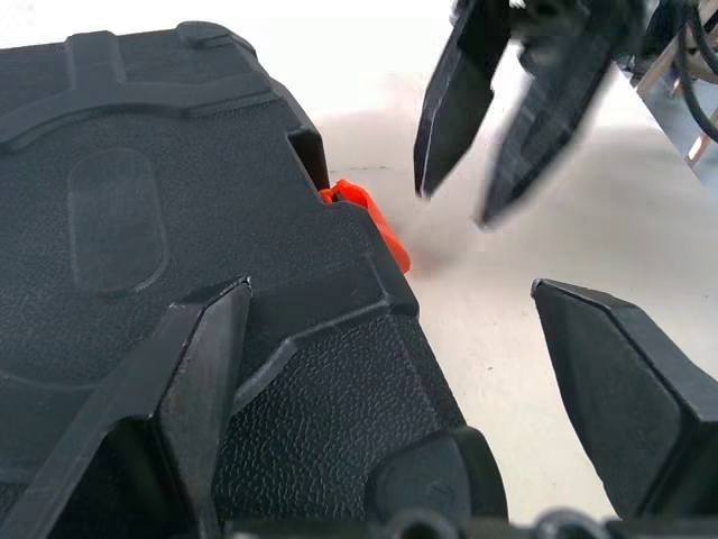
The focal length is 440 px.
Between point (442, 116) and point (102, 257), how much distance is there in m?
0.118

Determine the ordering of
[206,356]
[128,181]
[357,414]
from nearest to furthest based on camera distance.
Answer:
[206,356]
[357,414]
[128,181]

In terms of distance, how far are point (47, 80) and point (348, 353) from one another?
5.15 inches

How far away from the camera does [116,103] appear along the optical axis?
0.135 metres

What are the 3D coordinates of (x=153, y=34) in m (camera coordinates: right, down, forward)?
(-0.073, -0.085, 0.157)

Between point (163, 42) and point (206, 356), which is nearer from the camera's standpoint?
point (206, 356)

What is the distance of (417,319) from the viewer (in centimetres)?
11.0

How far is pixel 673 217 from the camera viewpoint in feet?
0.650

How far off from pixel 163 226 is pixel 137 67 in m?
0.071

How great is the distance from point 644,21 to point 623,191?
9.4 centimetres

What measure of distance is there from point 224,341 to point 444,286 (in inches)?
4.29

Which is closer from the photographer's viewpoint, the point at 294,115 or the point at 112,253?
the point at 112,253

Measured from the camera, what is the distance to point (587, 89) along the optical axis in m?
0.129

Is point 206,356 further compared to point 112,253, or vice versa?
point 112,253

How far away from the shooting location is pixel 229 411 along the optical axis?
0.289 ft

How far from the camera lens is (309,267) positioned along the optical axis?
11.0cm

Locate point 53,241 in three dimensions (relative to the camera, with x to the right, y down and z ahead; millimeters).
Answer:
(-75, -7, 107)

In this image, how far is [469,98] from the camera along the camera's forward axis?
16.2 cm

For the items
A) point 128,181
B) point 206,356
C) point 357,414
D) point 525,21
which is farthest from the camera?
point 525,21

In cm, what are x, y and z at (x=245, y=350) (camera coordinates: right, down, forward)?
(-2.5, 1.8, 9.8)

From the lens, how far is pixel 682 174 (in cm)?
21.5

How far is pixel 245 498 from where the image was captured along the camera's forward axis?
0.084m
